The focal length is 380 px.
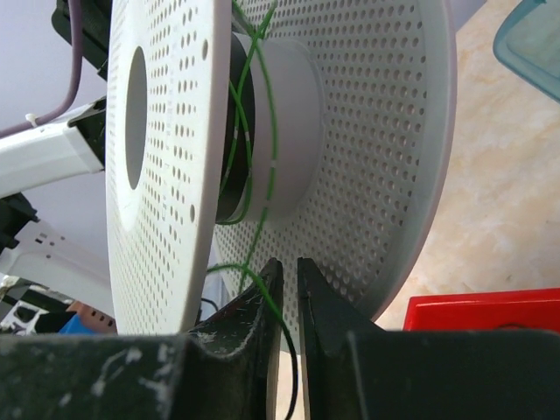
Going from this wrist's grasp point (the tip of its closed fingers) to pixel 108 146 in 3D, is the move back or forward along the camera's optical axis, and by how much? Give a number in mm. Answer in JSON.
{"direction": "forward", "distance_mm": 73}

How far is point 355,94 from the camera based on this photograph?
123 mm

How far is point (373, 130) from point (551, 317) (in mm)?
191

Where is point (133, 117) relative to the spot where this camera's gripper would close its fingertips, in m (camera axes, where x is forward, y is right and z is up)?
(0.022, -0.069, 0.062)

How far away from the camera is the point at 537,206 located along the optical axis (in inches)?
13.43

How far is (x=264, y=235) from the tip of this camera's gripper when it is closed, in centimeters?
2.6

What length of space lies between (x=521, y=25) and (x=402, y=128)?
0.42 metres

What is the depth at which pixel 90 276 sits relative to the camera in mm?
497

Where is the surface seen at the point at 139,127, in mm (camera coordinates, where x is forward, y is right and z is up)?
(169, -61, 36)

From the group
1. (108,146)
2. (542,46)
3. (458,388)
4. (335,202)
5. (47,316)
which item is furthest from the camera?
(47,316)

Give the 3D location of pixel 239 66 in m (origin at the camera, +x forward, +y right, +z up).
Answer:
(0.136, -0.014, 0.051)

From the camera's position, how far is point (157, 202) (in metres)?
0.11

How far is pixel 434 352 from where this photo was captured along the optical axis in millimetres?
32

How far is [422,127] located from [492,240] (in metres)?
0.31

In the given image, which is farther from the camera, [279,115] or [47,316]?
[47,316]

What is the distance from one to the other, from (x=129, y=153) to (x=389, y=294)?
12.4cm

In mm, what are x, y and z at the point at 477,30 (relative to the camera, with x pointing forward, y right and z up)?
(626, 338, 309)

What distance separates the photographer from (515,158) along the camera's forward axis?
0.40 m

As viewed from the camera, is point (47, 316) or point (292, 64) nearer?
point (292, 64)

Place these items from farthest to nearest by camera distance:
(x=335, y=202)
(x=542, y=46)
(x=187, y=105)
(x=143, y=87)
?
(x=542, y=46) > (x=143, y=87) > (x=335, y=202) > (x=187, y=105)

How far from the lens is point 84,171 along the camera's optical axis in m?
0.39

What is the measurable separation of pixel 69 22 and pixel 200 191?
0.32 meters

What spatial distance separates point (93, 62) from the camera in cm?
33.7

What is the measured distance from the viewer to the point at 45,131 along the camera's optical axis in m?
0.38

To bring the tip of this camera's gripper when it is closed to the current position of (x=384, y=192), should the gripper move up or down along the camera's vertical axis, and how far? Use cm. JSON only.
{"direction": "up", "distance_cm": 2.7}

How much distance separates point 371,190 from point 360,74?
0.128ft

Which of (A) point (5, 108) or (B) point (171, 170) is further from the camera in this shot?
(A) point (5, 108)
